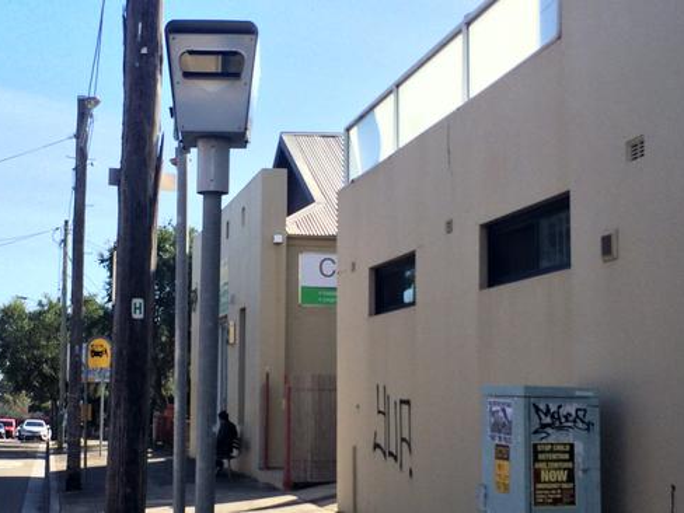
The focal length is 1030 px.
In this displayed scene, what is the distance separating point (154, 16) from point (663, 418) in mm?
5607

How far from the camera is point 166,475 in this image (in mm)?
22185

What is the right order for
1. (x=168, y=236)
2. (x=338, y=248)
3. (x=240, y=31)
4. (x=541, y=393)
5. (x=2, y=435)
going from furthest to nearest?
(x=2, y=435), (x=168, y=236), (x=338, y=248), (x=541, y=393), (x=240, y=31)

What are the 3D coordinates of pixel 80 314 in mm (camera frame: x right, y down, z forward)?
(-5113, 1138, 20070)

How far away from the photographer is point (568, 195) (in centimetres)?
857

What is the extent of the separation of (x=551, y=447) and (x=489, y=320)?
262cm

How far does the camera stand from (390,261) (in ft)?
42.7

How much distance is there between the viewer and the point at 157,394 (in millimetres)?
43144

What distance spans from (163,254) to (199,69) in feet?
119

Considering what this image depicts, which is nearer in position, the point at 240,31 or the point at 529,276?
the point at 240,31

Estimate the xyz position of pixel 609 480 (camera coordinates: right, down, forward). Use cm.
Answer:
(195, 164, 766)

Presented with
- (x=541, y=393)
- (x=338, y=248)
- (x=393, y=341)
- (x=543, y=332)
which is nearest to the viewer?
(x=541, y=393)

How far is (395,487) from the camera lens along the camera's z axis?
12181 millimetres

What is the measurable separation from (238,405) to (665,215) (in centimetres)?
1712

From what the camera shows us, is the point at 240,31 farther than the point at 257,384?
No

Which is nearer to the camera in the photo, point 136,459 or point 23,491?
point 136,459

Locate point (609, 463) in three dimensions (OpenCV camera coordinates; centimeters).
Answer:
(196, 152, 767)

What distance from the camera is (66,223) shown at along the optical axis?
134 ft

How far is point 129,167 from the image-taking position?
9254 millimetres

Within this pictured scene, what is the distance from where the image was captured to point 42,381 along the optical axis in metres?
67.3

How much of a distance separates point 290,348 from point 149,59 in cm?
1240

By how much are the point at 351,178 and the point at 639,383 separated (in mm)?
8167

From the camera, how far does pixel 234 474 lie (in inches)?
873
